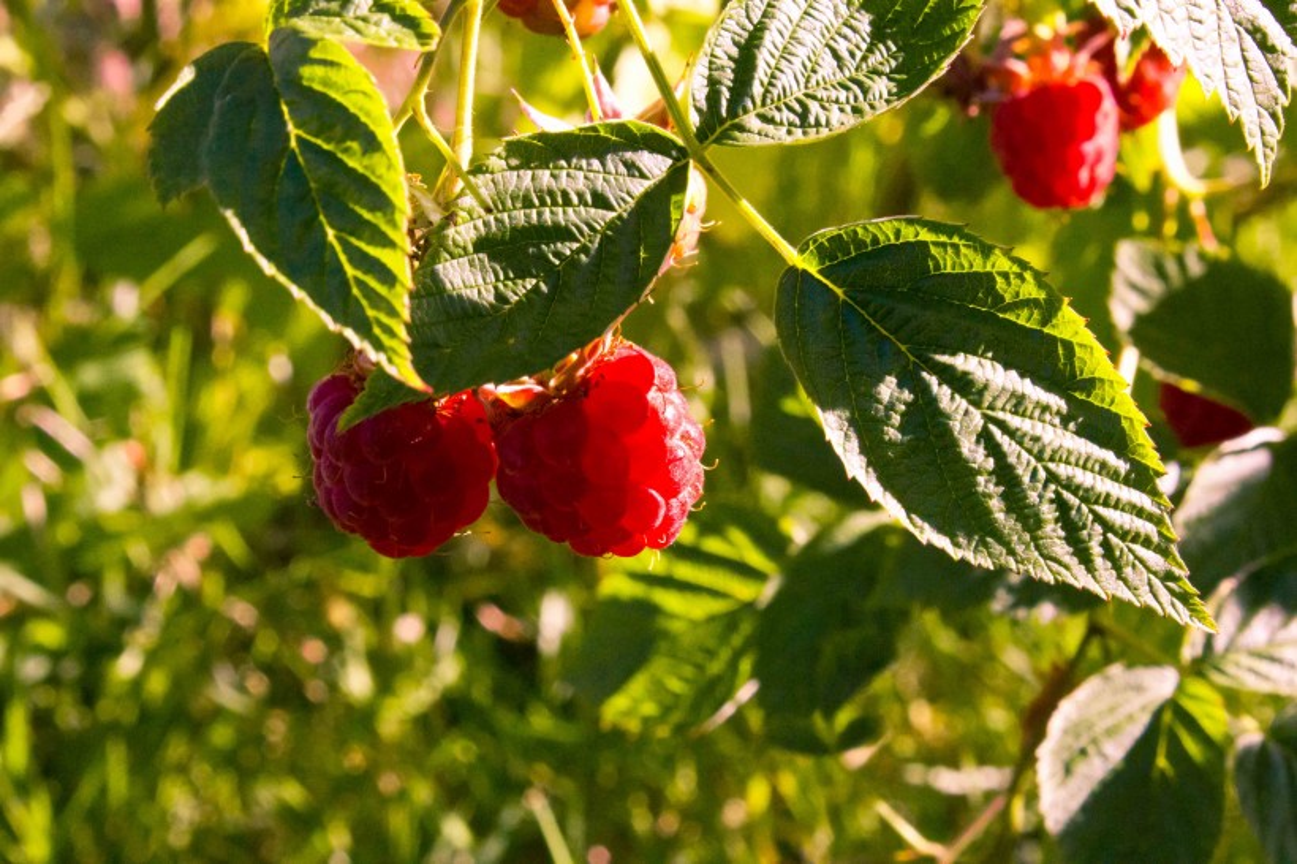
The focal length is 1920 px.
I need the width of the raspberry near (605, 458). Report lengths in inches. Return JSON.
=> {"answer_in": 0.8}
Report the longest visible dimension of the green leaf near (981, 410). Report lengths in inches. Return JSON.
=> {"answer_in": 2.0}
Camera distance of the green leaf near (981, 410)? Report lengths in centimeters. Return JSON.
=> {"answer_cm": 17.4}
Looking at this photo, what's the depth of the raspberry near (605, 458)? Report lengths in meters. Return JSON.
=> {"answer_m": 0.185}
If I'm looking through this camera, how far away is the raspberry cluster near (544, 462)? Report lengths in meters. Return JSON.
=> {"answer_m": 0.183}
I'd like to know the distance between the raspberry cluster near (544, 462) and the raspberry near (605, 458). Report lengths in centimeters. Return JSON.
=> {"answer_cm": 0.6}
